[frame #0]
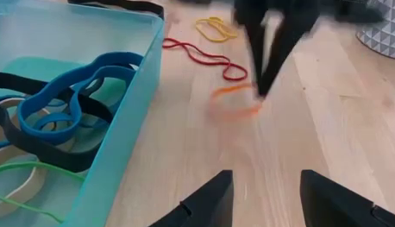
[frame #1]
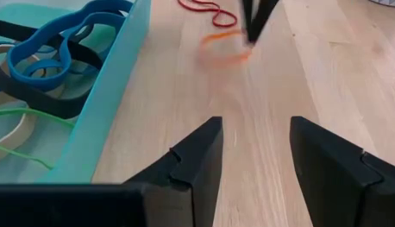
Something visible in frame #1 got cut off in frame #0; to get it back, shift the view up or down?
down

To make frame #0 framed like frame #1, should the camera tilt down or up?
down

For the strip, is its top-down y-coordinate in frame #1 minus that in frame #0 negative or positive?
negative

